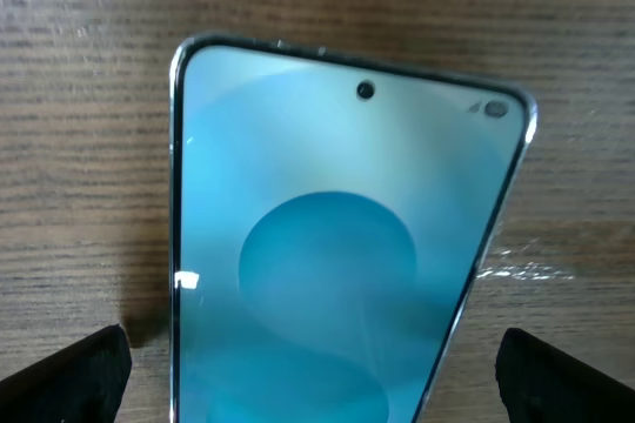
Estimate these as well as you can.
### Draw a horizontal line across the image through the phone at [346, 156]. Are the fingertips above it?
No.

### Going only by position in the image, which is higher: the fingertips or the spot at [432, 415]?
The fingertips are higher in the image.

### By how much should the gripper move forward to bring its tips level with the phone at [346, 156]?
The phone at [346, 156] is 8 millimetres ahead.

